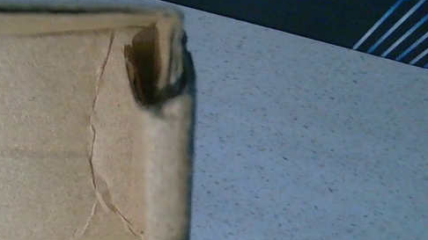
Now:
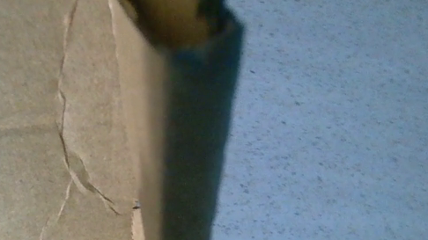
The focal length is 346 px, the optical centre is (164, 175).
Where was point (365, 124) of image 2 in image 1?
[408, 216]
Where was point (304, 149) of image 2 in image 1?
[338, 236]
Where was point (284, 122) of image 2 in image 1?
[316, 207]
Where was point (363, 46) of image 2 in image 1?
[402, 140]
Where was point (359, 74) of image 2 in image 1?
[399, 166]
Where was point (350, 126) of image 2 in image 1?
[391, 216]
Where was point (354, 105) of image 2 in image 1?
[394, 196]
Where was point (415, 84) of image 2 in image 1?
out of view
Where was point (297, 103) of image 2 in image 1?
[330, 190]
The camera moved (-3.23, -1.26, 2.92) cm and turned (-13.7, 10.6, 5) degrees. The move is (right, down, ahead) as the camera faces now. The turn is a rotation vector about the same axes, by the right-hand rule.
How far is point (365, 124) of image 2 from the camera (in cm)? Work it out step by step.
Match in image 1: (408, 216)
Lens distortion: small
Without the rotation = (408, 216) rotated by (13.7, -10.6, -5) degrees = (322, 116)
Disparity in x = 322 - 365 = -43 px
Pixels from centre = 322 - 164 = 158 px
Depth = (focal length · move right - pixels from centre · move ahead) / disparity = (346 · (-3.23) - 158 · 2.92) / (-43) = (-1117.58 - 461.36) / (-43) = -1578.94 / (-43) = 36.7 cm
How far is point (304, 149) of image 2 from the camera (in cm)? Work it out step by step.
Match in image 1: (338, 236)
Lens distortion: small
Without the rotation = (338, 236) rotated by (13.7, -10.6, -5) degrees = (263, 140)
Disparity in x = 263 - 304 = -41 px
Pixels from centre = 263 - 164 = 99 px
Depth = (focal length · move right - pixels from centre · move ahead) / disparity = (346 · (-3.23) - 99 · 2.92) / (-41) = (-1117.58 - 289.08) / (-41) = -1406.66 / (-41) = 34.3 cm
